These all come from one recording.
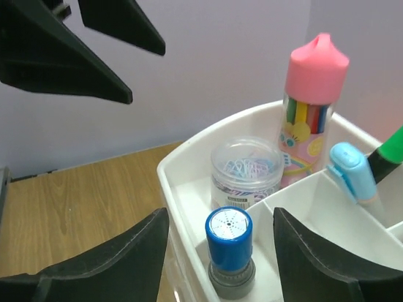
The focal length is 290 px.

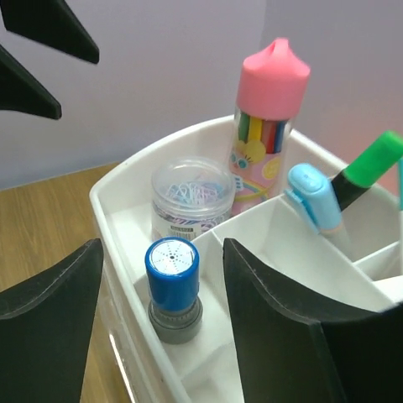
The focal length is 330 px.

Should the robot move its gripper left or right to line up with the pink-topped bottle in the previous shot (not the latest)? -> right
